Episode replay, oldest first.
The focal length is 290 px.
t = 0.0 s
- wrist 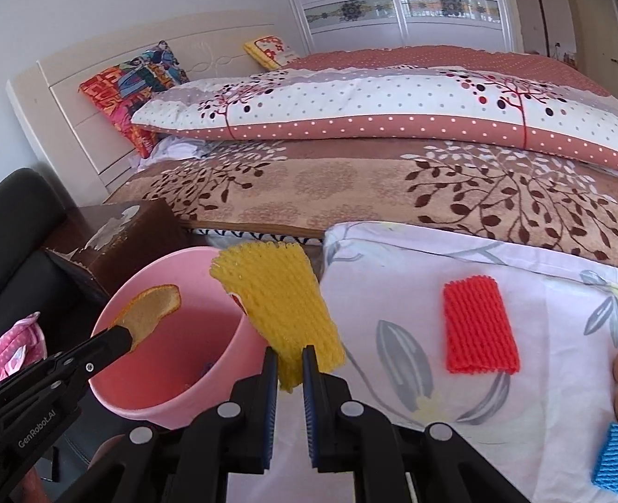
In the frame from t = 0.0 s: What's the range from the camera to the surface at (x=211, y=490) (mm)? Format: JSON {"value_mm": 42}
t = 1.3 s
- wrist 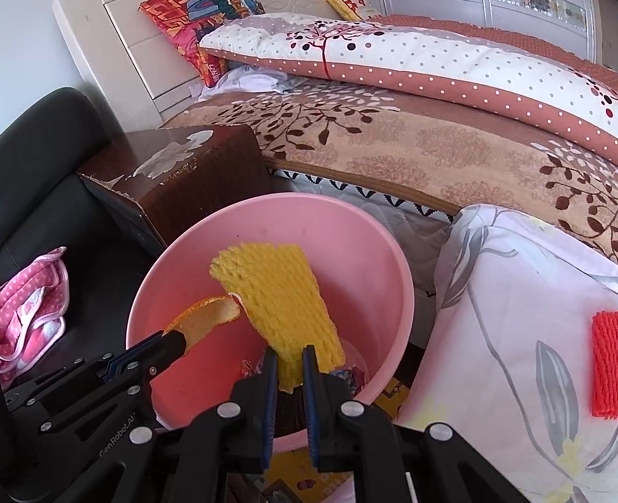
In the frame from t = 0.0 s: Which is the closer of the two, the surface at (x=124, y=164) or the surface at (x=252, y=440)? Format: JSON {"value": "surface at (x=252, y=440)"}
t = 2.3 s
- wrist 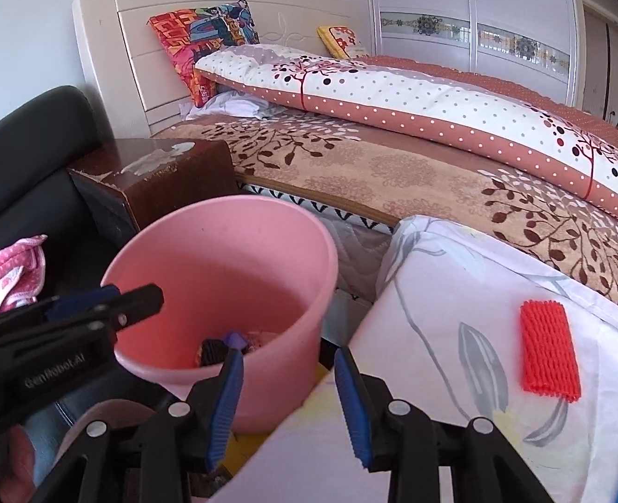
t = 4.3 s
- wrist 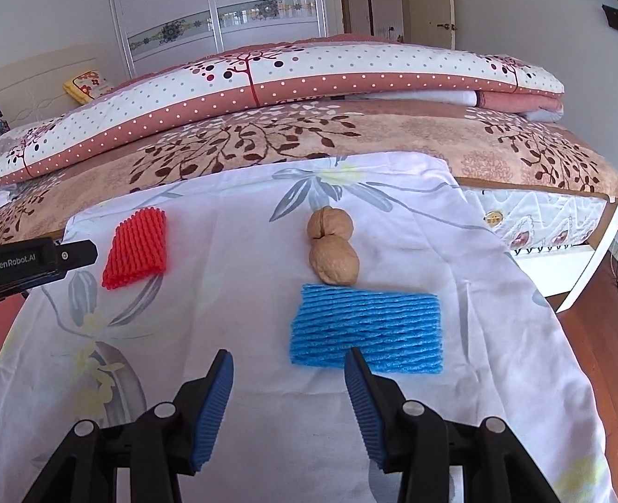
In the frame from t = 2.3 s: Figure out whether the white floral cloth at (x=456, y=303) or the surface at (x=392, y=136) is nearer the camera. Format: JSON {"value": "white floral cloth at (x=456, y=303)"}
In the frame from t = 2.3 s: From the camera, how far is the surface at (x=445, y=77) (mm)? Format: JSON {"value_mm": 1034}
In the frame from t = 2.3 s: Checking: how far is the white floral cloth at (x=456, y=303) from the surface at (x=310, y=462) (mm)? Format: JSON {"value_mm": 177}
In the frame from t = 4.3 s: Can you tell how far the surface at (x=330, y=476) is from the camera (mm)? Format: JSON {"value_mm": 106}
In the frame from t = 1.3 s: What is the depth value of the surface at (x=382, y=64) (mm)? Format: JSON {"value_mm": 424}
